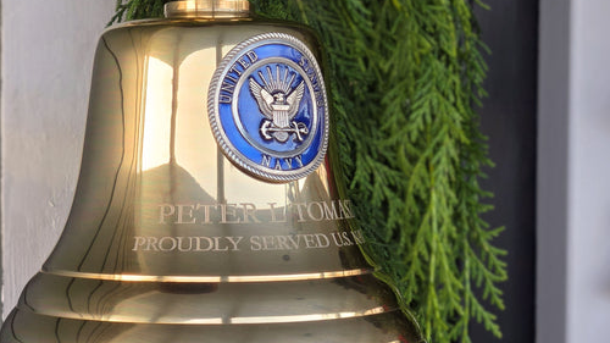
What distance is the navy emblem medallion at (270, 108) from the camera at? Reply in plain English.
Answer: The navy emblem medallion at (270, 108) sits about 23 inches away.
How much distance separates the camera from the surface at (231, 214)? Reply in plain English.
Answer: Roughly 23 inches.
The surface at (144, 76) or the surface at (46, 31), which one's closer? Reply in plain English.
Answer: Looks like the surface at (144, 76).
Find the distance between the surface at (231, 214) and the navy emblem medallion at (270, 108). Reply in plain English.
Answer: Just about 2 inches.
In this picture, how far from the camera is the surface at (15, 79)? Reply in plain English.
Answer: It's about 30 inches away.
Say how far the surface at (144, 76) is from the surface at (15, 79). Reply in plain English.
Answer: Estimated: 7 inches.
